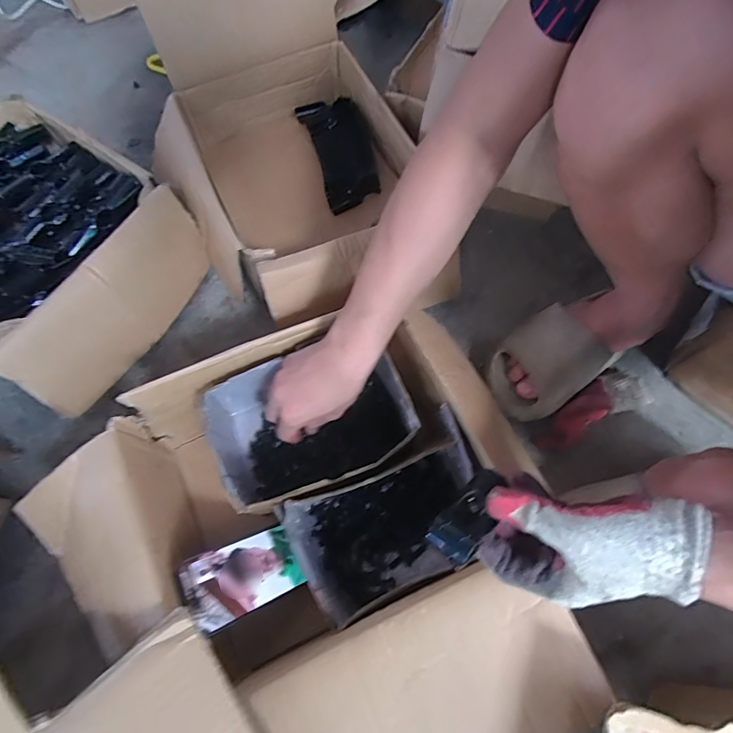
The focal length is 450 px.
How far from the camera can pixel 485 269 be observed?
68.8 centimetres

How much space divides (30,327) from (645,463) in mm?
757

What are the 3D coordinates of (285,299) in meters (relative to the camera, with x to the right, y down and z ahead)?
(-0.099, -0.082, 0.556)

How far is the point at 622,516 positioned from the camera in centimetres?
29.9

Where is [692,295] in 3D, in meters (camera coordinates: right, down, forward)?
(0.425, -0.092, 0.588)

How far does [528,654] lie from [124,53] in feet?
4.356

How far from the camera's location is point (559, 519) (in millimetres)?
310

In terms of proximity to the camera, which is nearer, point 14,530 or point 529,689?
point 529,689

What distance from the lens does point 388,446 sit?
1.748 ft

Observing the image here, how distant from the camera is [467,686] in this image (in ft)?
1.169

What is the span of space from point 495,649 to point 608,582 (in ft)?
0.401

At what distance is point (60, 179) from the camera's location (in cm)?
64.7

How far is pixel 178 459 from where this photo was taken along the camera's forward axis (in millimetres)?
561

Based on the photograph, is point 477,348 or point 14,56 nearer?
point 477,348

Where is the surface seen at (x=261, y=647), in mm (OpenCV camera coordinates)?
(-110, 293, 472)

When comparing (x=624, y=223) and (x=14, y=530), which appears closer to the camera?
(x=624, y=223)

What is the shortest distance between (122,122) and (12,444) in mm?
614

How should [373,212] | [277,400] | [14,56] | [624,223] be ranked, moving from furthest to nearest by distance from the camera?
1. [14,56]
2. [373,212]
3. [277,400]
4. [624,223]

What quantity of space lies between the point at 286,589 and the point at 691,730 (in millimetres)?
346

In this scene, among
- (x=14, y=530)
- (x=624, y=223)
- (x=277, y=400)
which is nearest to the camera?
(x=624, y=223)

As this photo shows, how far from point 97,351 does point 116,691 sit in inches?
15.46

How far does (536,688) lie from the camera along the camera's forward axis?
1.180 ft

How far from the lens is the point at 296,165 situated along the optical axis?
75.2 cm
